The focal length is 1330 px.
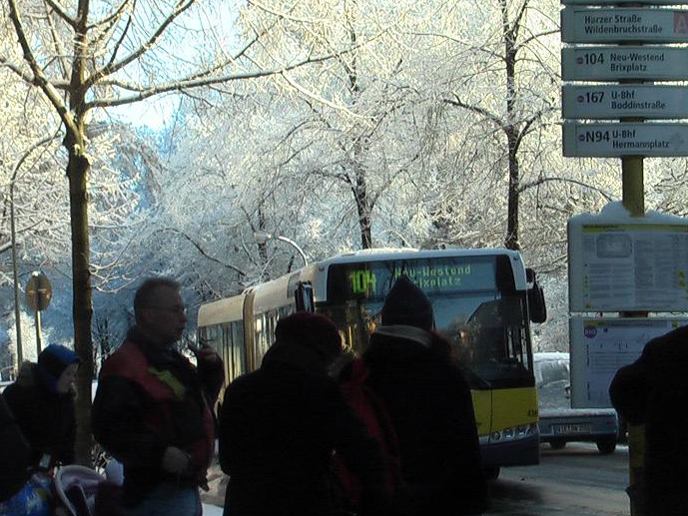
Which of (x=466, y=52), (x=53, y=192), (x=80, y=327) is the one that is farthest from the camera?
(x=53, y=192)

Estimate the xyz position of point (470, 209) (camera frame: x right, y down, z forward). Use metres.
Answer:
(2.39, -0.92, 25.08)

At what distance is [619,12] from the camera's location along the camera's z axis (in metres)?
7.79

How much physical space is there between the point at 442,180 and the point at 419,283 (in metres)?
9.39

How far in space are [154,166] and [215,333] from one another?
4.63 meters

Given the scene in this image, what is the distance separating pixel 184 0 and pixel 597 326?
580 centimetres

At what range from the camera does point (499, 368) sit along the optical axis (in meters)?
15.5

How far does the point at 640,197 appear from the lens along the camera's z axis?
774 centimetres

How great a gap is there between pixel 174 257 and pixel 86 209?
28.2 meters

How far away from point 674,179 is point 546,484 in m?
11.7

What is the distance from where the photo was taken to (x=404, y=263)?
16.0 metres

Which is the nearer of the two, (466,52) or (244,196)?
(466,52)

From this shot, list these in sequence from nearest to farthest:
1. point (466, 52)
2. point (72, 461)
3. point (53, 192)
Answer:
point (72, 461) < point (466, 52) < point (53, 192)

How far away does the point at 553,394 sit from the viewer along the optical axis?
20.6 meters

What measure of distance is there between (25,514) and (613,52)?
421cm

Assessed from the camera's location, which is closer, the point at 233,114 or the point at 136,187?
the point at 233,114

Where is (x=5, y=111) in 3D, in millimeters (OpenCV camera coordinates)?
(-3849, -1669, 15136)

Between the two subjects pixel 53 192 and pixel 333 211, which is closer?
pixel 53 192

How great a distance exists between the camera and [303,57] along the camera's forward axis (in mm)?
12712

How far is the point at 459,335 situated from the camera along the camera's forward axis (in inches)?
615

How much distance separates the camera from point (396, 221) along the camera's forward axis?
29.9m

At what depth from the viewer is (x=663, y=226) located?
7.64m

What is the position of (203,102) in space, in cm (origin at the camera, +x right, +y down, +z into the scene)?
(-136, -151, 1289)
